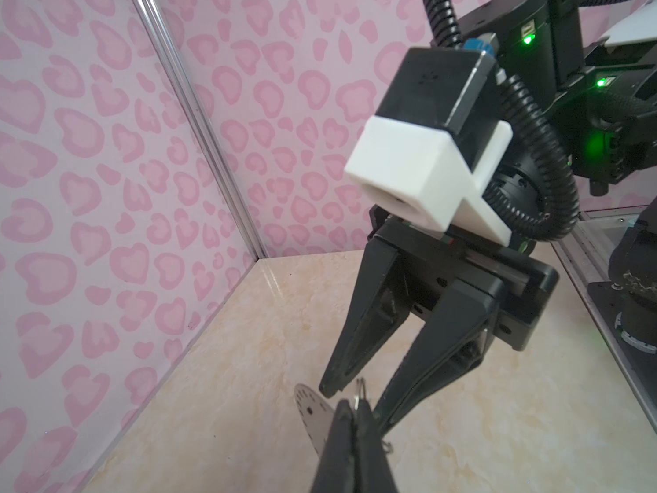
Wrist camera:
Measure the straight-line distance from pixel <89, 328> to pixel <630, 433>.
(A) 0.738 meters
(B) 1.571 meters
(A)
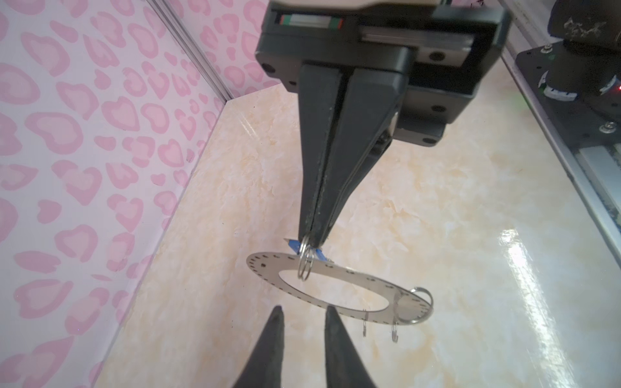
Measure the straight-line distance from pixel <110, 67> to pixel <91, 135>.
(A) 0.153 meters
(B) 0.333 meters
(A)
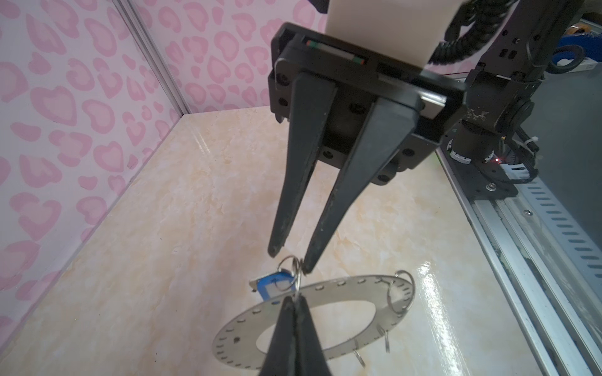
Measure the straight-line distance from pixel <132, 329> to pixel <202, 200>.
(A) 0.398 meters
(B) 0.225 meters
(B)
